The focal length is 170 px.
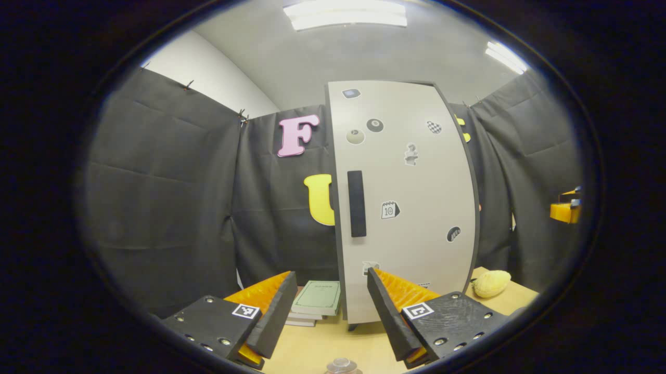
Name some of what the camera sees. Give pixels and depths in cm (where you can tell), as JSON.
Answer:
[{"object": "tabletop", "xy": [322, 348]}, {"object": "cabinet door", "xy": [406, 202], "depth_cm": 38.0}, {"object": "bottle", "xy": [343, 366]}]

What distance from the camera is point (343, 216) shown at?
1.324ft

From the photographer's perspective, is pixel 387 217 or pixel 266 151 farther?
pixel 266 151

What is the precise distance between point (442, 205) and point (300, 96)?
2.825m

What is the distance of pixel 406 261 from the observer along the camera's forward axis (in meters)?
0.357

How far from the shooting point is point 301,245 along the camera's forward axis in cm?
91.7

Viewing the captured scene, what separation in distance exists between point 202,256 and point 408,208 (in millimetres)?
1037

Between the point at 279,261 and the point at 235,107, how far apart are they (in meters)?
1.842

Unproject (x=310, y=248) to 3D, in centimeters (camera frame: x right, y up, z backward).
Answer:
(-12.4, -39.3, -90.3)

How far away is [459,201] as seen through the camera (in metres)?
0.352

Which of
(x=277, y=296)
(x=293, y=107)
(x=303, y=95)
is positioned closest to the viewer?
(x=277, y=296)

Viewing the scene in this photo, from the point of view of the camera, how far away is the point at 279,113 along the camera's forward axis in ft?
3.812

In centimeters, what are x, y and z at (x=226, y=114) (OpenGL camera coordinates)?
(-83.5, 67.4, -100.3)

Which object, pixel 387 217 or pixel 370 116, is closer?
pixel 387 217

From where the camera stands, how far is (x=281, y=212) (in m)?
0.972

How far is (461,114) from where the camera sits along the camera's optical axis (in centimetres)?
86.1

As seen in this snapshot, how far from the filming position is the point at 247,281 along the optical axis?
91.0 centimetres

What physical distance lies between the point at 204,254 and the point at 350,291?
0.845 meters
